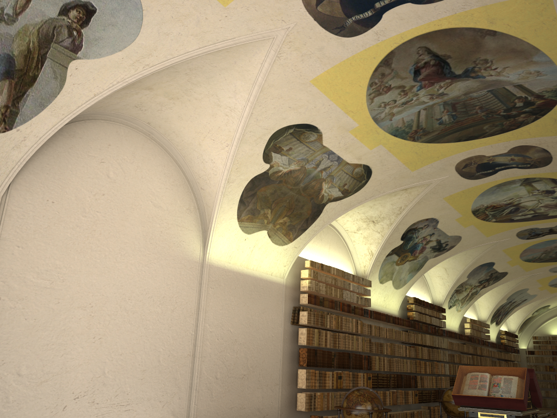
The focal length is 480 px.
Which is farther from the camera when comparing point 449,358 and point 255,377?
point 449,358

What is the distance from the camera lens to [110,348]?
9.07 meters

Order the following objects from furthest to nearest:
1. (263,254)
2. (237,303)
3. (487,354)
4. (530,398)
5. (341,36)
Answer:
(487,354) → (263,254) → (237,303) → (530,398) → (341,36)

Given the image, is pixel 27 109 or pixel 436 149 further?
pixel 436 149

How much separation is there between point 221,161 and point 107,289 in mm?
3603

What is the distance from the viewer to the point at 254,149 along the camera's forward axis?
1070 cm

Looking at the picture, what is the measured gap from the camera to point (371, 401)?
1064 cm

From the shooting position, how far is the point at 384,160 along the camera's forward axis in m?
12.7

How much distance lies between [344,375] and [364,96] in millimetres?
8459

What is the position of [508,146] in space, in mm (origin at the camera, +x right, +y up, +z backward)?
(5945, 1861, -12476)

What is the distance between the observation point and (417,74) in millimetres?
9656

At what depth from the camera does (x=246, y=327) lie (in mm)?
12113

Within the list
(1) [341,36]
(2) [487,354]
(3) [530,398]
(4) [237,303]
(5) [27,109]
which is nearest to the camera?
(5) [27,109]

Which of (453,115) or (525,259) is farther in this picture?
(525,259)

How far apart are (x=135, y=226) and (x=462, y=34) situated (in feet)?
23.6

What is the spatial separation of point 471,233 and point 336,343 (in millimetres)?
7891

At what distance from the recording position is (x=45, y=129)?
7947mm

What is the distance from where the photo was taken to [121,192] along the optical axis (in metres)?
9.77

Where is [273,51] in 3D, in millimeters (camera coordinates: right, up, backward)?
(-83, 3006, -8674)

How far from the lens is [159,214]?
10.5 m

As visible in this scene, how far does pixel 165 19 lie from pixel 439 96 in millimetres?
5941

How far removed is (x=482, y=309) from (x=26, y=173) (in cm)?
2747

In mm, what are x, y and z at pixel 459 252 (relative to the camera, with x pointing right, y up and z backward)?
(7555, -1403, -20146)
